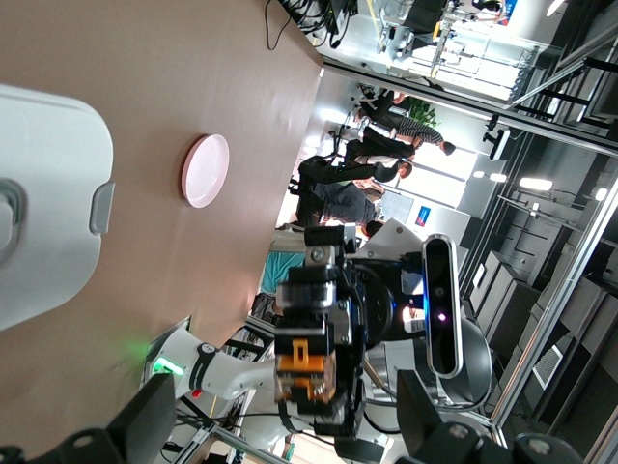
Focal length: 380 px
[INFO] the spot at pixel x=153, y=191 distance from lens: 78.1 centimetres.
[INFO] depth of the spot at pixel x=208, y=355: 106.3 centimetres.
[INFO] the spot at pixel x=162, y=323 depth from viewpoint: 101.8 centimetres.
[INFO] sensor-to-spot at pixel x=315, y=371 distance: 19.9 centimetres.
